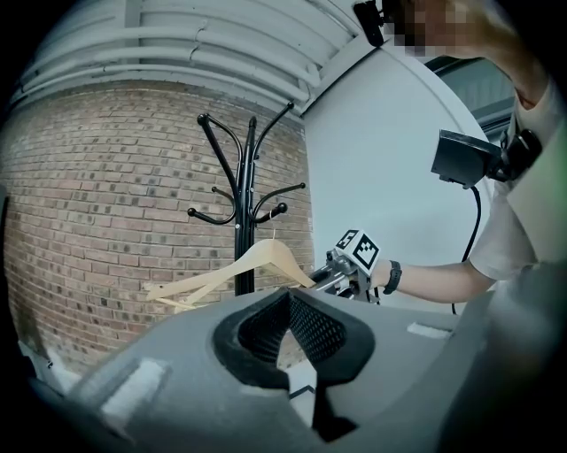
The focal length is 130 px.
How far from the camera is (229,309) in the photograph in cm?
7.1

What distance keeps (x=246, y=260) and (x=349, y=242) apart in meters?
0.20

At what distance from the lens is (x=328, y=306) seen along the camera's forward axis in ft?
0.24

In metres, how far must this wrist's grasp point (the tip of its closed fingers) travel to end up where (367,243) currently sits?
0.20

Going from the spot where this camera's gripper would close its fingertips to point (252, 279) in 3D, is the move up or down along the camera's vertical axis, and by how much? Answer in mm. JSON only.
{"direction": "down", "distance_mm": 82}

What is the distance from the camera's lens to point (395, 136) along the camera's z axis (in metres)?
0.51

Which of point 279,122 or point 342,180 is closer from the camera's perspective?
point 342,180

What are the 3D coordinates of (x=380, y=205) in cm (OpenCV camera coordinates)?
(49.6, -10.0, 60.2)

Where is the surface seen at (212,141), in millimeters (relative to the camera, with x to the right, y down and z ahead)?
(-132, -154, 204)

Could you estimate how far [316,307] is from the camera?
0.07 metres

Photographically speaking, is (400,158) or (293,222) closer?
(400,158)

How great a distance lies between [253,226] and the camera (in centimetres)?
33.7

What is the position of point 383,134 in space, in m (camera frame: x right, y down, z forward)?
(0.559, -0.517, 0.568)

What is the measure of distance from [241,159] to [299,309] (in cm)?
39.0

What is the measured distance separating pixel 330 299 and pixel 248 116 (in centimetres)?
125.1

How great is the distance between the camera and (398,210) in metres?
0.52

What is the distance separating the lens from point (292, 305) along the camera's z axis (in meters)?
0.09

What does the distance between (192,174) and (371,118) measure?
111.9 centimetres

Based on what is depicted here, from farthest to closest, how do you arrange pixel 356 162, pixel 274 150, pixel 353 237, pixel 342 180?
pixel 274 150 > pixel 342 180 > pixel 356 162 > pixel 353 237

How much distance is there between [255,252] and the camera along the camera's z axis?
0.745ft

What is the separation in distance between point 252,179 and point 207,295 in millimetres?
622

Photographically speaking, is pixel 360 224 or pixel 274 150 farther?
pixel 274 150

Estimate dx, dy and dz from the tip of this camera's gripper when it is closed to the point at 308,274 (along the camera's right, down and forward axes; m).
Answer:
(0.168, 0.308, 0.818)

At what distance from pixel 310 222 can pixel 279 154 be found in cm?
58.2

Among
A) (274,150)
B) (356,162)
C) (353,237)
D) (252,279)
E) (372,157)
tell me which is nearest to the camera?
(353,237)

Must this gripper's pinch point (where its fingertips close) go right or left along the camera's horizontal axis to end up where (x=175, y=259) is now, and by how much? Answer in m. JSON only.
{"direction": "left", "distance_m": 0.529}

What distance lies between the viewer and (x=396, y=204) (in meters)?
0.53
